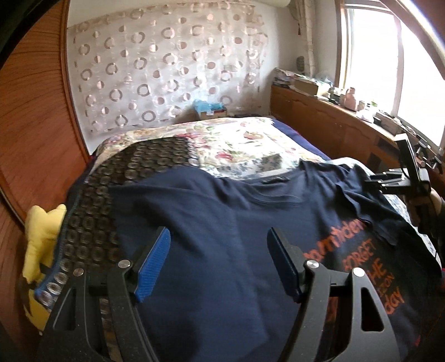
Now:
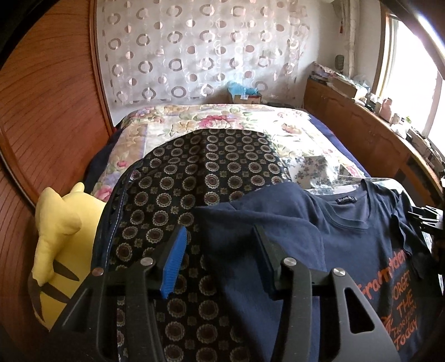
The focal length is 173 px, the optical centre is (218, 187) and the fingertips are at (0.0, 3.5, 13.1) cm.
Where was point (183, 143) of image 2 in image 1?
[123, 154]
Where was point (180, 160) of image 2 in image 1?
[117, 166]
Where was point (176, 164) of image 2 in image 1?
[113, 169]
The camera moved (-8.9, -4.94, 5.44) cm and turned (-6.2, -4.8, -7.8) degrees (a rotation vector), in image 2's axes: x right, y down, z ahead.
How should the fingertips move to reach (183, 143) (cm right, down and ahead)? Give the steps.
In image 1: (123, 154)
Lens distortion: too large to triangulate
Depth by eye ≈ 20.7 cm
Right of the camera ≈ -4.2 cm
Down from the camera ≈ -5.5 cm
From the fingertips = (right, down, depth) − fingertips = (-4.2, -5.5, 20.7) − (0.0, 3.5, 13.1) = (-4.2, -9.0, 7.6) cm
Is that point where the fingertips would close? no
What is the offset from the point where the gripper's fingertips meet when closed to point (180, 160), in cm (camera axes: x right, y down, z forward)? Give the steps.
In image 1: (117, 166)
Lens distortion: too large to triangulate
Depth by eye ≈ 18.6 cm
Right of the camera ≈ -4.2 cm
Down from the camera ≈ -3.0 cm
From the fingertips = (right, down, depth) − fingertips = (-4.2, -3.0, 18.6) − (0.0, 3.5, 13.1) = (-4.2, -6.5, 5.5) cm
Is that point where the fingertips would close? no
